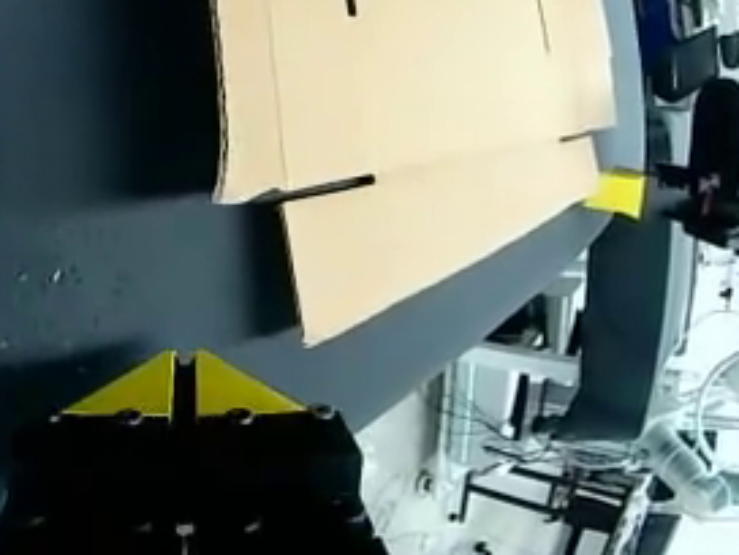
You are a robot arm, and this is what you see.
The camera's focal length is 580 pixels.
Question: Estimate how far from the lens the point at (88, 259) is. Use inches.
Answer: roughly 4.1 inches

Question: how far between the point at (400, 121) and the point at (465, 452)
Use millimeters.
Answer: roughly 1826 millimeters

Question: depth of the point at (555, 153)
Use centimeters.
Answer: roughly 30.4 centimeters

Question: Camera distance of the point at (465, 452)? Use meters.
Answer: roughly 1.857 meters

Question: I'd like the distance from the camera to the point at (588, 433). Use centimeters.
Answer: roughly 134.6 centimeters

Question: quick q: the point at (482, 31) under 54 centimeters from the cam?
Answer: yes

